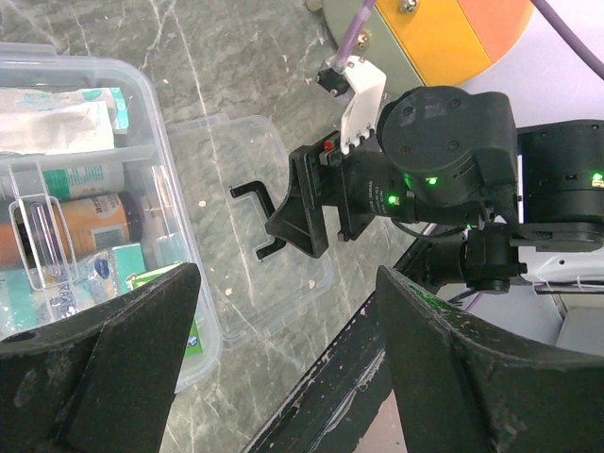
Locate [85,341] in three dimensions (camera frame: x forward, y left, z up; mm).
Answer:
(74, 44, -23)

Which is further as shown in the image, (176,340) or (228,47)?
(228,47)

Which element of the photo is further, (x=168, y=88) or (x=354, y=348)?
(x=354, y=348)

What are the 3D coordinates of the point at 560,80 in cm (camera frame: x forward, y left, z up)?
(57.5, -40.8, 23.3)

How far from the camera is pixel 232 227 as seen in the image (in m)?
0.397

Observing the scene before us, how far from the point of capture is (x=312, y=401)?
0.422 meters

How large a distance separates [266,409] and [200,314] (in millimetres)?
203

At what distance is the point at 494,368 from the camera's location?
6.3 centimetres

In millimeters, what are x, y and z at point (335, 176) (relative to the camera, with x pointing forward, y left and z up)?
(311, -29, 44)

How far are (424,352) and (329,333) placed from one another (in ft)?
1.206

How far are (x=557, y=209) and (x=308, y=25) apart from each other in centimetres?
40.8

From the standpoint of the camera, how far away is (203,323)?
0.792ft

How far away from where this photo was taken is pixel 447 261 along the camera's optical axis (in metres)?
0.520

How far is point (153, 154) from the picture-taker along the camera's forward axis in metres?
0.240

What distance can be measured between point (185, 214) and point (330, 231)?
0.256 meters

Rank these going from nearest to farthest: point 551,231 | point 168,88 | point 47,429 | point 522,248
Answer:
point 47,429, point 551,231, point 168,88, point 522,248

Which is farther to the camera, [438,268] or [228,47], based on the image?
[438,268]

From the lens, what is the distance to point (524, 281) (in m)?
0.440

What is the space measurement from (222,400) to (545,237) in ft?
1.037

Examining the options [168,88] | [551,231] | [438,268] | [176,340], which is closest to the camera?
[176,340]

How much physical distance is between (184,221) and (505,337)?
0.675 ft

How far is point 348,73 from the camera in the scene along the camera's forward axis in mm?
284

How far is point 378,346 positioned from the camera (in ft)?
1.604
